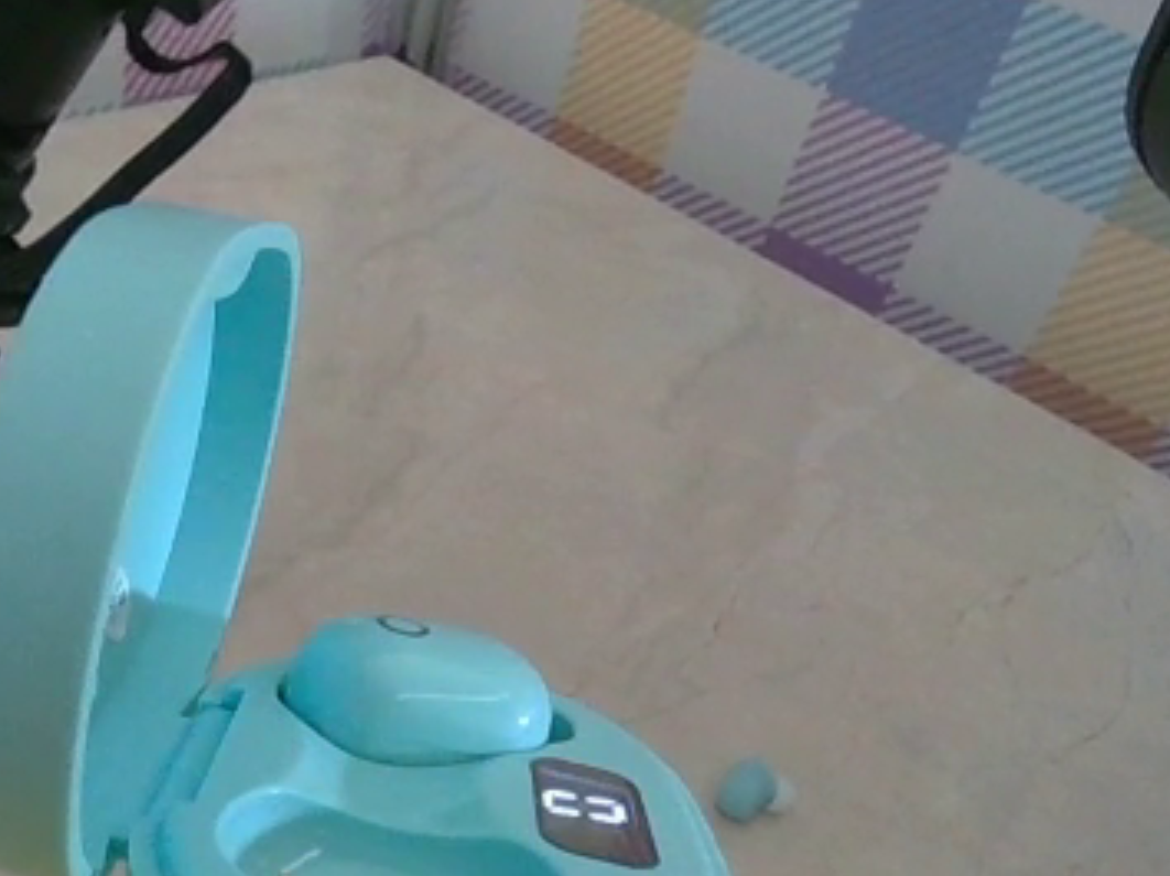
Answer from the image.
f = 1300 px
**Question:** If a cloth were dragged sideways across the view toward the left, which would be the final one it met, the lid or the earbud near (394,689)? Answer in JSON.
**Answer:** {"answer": "the lid"}

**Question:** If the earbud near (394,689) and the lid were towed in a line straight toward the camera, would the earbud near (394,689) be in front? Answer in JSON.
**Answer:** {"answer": "no"}

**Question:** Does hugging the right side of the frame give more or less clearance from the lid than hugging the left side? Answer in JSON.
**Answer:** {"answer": "more"}

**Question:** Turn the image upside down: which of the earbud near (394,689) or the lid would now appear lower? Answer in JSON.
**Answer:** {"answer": "the lid"}

